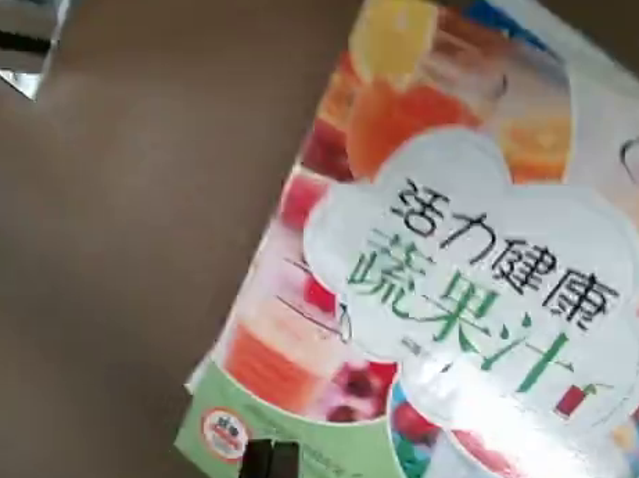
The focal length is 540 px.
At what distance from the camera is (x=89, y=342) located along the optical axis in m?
0.37

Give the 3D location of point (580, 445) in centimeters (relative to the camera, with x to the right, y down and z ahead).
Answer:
(9.7, 7.7, 19.6)

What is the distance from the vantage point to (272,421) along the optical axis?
0.25m

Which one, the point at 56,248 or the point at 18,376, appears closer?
the point at 56,248

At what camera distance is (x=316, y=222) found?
0.22 m

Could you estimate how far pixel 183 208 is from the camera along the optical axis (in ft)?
1.04

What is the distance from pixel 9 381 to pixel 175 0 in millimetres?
315

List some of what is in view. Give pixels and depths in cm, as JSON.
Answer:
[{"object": "colourful book", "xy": [469, 273], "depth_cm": 20.3}]

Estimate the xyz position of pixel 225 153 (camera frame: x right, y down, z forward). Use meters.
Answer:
(-0.052, -0.047, 0.300)

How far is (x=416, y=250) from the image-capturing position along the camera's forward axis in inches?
8.27

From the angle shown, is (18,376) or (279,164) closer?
(279,164)

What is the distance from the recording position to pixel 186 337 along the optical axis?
0.33 m

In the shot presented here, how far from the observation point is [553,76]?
186 millimetres

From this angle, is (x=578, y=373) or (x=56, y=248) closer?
(x=578, y=373)

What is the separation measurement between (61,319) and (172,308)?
0.10m

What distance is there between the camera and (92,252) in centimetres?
35.1

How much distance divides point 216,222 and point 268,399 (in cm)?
11.0

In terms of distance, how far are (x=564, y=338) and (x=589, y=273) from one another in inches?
0.99
